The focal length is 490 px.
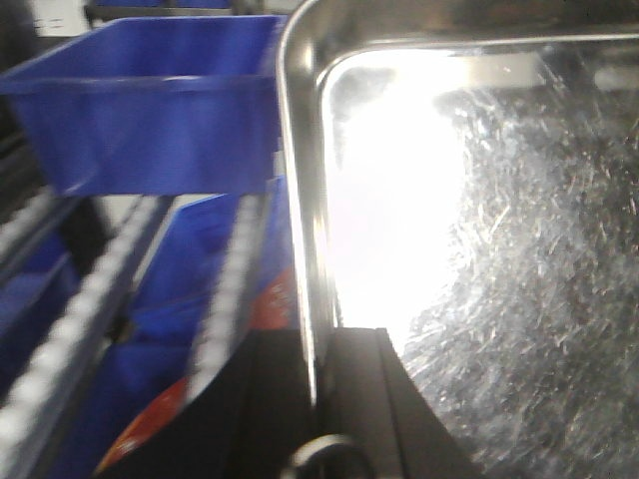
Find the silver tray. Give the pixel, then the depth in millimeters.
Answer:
[479,300], 182 millimeters

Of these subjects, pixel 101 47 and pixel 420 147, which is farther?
pixel 101 47

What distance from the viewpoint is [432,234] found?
183mm

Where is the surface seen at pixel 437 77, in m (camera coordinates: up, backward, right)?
(0.052, -0.186, 0.049)

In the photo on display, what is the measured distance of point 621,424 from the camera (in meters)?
0.18

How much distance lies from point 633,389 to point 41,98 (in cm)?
64.2

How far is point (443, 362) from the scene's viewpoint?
0.18 meters

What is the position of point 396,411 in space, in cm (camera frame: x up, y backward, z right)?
(-3.4, -8.7, 1.6)

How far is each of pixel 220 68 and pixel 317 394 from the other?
893 mm

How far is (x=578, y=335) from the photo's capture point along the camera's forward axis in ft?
0.60

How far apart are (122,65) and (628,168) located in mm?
853

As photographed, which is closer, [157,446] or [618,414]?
[157,446]

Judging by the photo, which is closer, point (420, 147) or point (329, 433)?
point (329, 433)

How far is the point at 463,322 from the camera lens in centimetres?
18.1

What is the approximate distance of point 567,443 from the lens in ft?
0.59

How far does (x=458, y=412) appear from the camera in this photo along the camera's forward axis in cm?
18.2

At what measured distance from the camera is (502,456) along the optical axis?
18.1 cm
